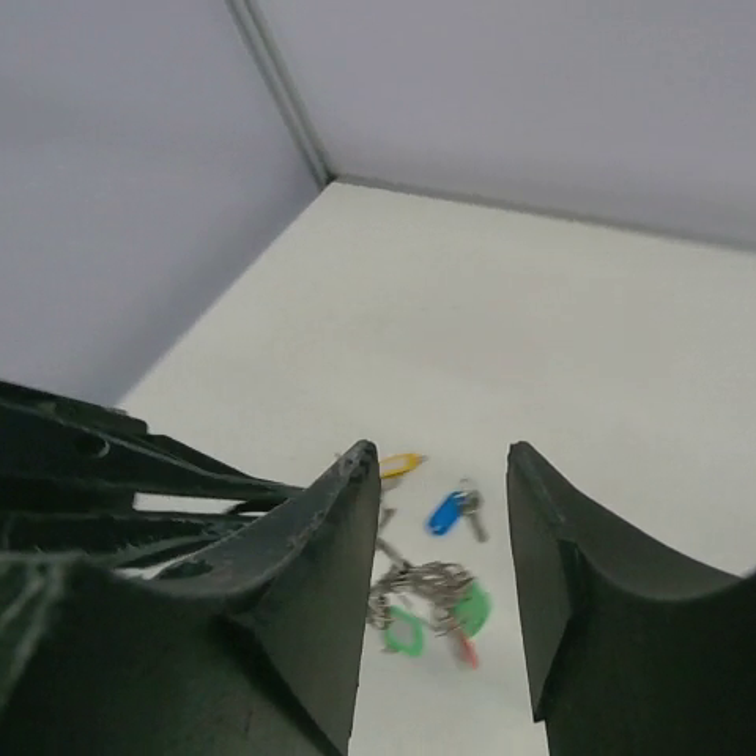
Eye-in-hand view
How far must I push the gripper forward so the fingertips line up with the blue key seen at (448, 511)? 18.8 cm
